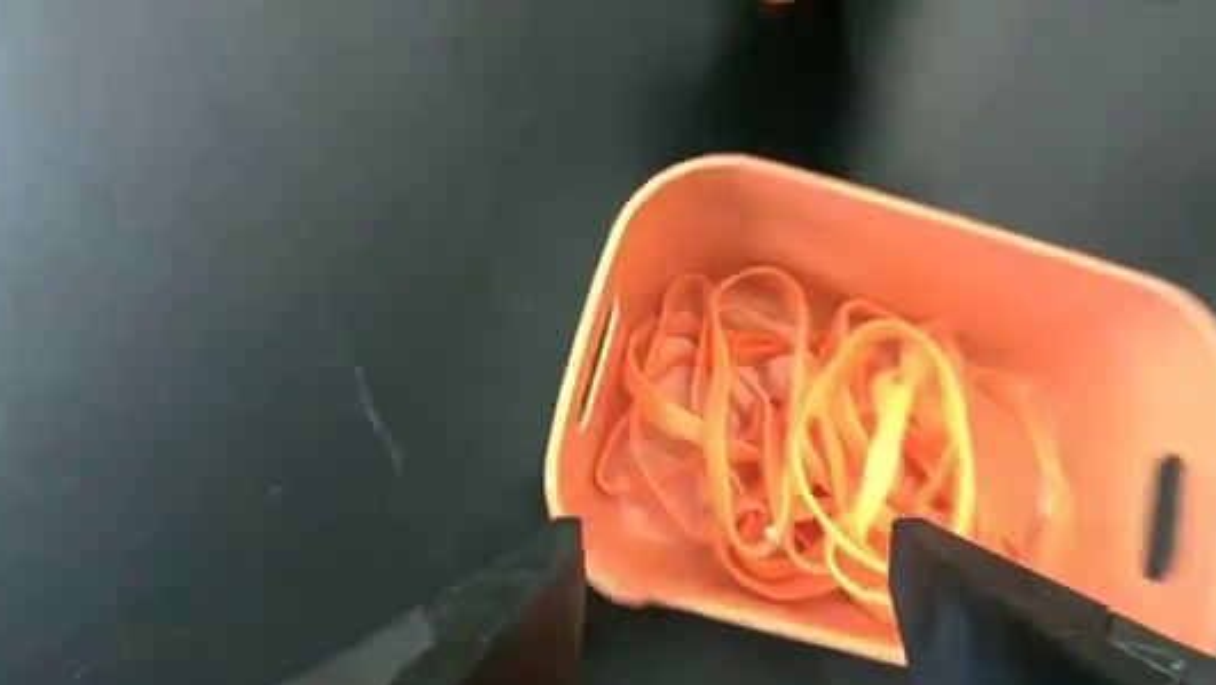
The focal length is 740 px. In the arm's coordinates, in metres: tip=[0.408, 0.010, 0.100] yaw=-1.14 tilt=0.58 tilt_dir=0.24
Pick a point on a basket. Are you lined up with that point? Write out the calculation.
Basket: pixel (896, 413)
Spot straight below the gripper: (678, 565)
Error right in the image ≈ 0.056 m
Error up in the image ≈ 0.038 m
Image right, in the arm's axes = (cos(yaw), sin(yaw)) = (cos(-1.14), sin(-1.14)) = (0.418, -0.909)
Image up, in the arm's axes = (-sin(yaw), cos(yaw)) = (0.909, 0.418)
Move = error right × image right + error up × image up = 0.056 × (0.418, -0.909) + 0.038 × (0.909, 0.418) = (0.058, -0.035) m
Target = tip + move = (0.408, 0.010) + (0.058, -0.035) = (0.466, -0.025) m
Distance to move = √(0.058² + (-0.035)²) = 0.068 m
Lined up (within 0.02 m)? 0.068 ≥ 0.02, so no
